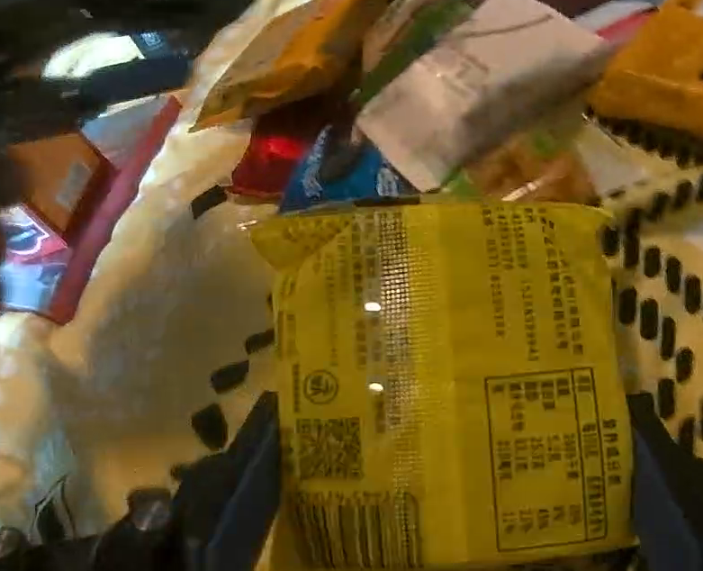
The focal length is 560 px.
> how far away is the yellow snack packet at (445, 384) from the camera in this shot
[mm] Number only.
105
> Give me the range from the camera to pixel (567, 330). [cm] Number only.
10.5
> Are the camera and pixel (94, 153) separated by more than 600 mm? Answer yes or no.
no
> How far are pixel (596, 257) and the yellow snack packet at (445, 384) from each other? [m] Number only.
0.044
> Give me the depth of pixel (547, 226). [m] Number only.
0.116
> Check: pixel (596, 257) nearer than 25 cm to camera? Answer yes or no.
yes
